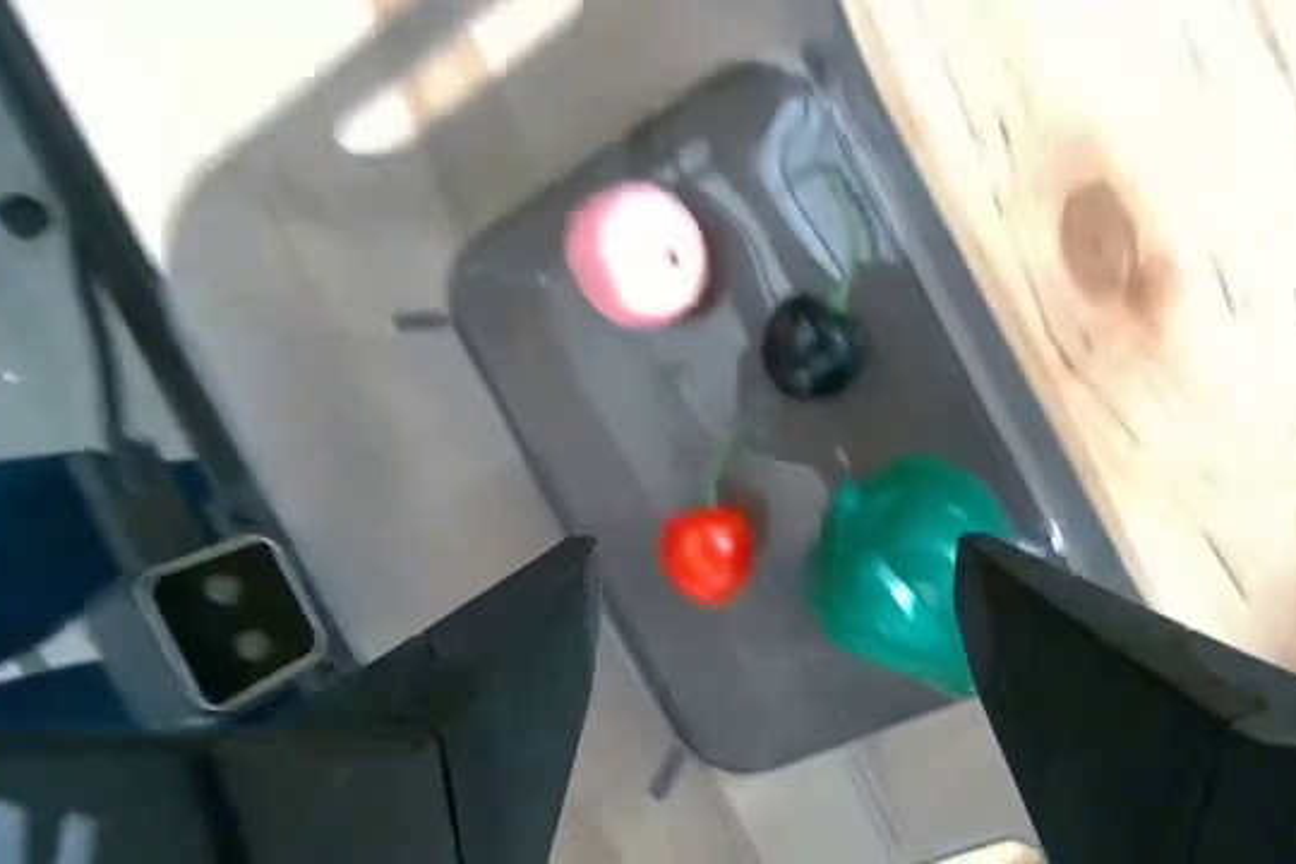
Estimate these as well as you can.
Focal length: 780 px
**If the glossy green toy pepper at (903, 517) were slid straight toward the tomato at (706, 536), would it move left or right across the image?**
left

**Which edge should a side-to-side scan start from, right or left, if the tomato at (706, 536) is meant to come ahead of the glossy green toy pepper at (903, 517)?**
left

